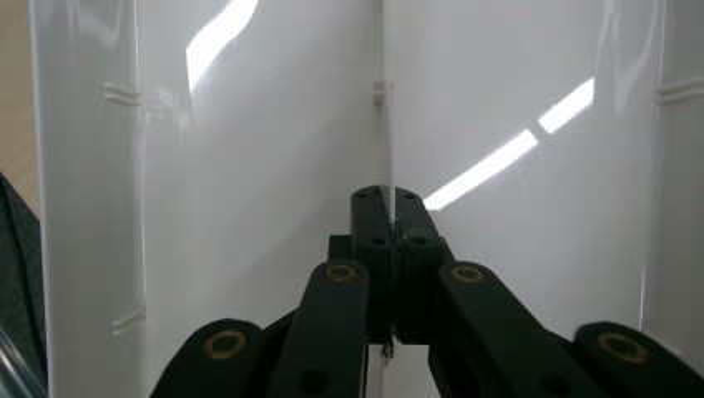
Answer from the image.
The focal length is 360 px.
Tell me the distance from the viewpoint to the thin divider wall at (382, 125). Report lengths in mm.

167 millimeters or so.

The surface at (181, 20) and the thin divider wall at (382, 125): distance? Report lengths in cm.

About 11.0 centimeters apart.

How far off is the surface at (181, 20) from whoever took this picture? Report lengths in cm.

Close to 17.3 centimeters.

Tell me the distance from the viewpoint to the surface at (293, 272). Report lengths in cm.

Approximately 17.7 centimeters.

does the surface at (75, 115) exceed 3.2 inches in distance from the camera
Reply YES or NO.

YES

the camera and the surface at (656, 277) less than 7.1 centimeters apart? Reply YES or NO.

NO

